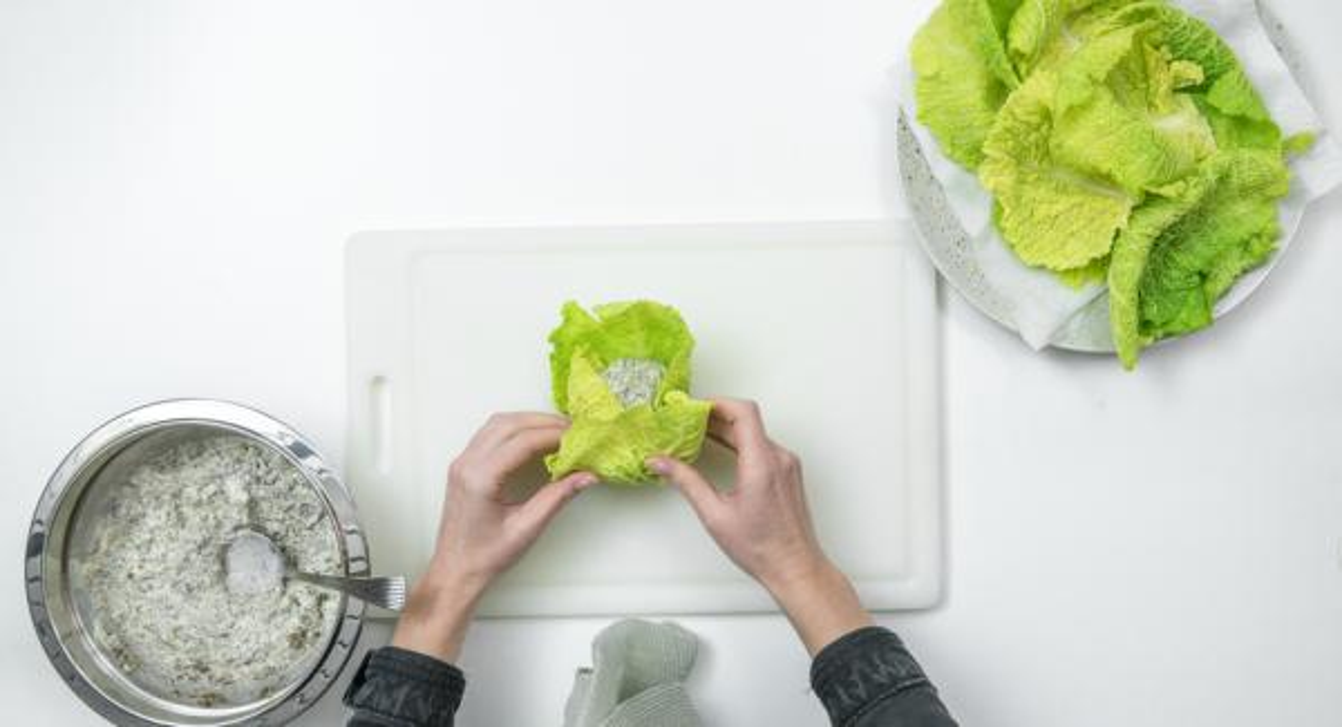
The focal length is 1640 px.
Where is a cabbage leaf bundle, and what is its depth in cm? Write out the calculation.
Pixel: (625, 390)
Opposite edges: (618, 303), (629, 484)
Apparent size = sqrt((629 - 618)^2 + (484 - 303)^2) = 181 px
Actual size: about 11.9 cm
Depth = focal length * actual size / apparent size = 1640 * 11.9 / 181 = 107.8 cm
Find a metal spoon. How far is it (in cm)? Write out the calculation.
Pixel: (276, 569)
Opposite edges: (224, 558), (403, 598)
Apparent size = sqrt((403 - 224)^2 + (598 - 558)^2) = 183 px
Actual size: about 12.2 cm
Depth = focal length * actual size / apparent size = 1640 * 12.2 / 183 = 109.3 cm
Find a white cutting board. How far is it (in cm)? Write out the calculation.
Pixel: (750, 343)
Opposite edges: (352, 379), (938, 419)
Apparent size = sqrt((938 - 352)^2 + (419 - 379)^2) = 587 px
Actual size: about 41.0 cm
Depth = focal length * actual size / apparent size = 1640 * 41.0 / 587 = 114.5 cm
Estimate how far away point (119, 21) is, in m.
1.18
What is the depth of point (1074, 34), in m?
1.09
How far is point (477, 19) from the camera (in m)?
1.17
